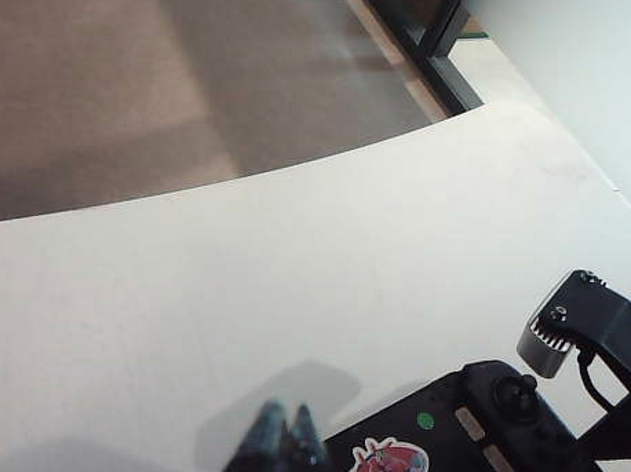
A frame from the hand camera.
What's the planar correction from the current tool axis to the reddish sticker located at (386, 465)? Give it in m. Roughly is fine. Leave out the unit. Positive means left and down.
[-0.03, +0.22]
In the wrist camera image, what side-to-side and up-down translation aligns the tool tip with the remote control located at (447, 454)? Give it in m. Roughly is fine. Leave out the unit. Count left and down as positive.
[-0.06, +0.23]
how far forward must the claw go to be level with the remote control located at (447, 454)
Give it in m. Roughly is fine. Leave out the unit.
0.17
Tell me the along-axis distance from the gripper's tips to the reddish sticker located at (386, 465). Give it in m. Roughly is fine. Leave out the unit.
0.16
